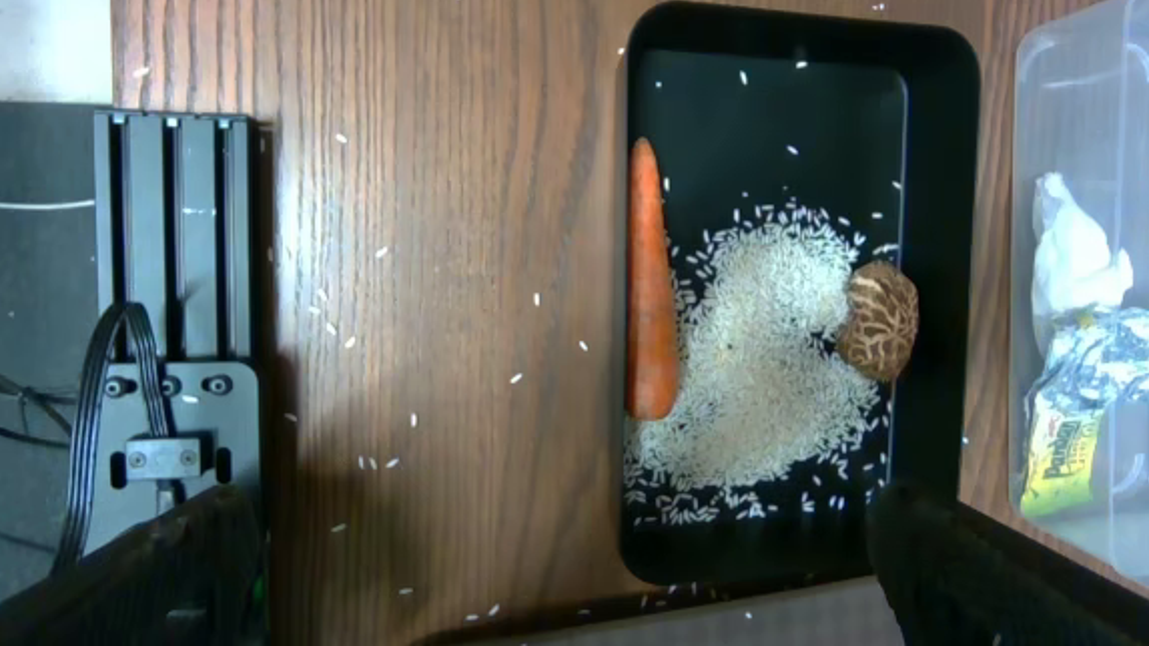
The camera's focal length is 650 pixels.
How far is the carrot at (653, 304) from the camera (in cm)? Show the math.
Actual size ≈ 12.4 cm
Endpoints: (652, 418), (655, 161)
Apparent size = √((655 − 652)² + (418 − 161)²) = 257 px
Depth = focal length × actual size ÷ apparent size = 650 × 12.4 ÷ 257 = 31.4 cm
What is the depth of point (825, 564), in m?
0.360
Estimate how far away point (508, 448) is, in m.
0.327
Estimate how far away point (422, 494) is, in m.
0.320
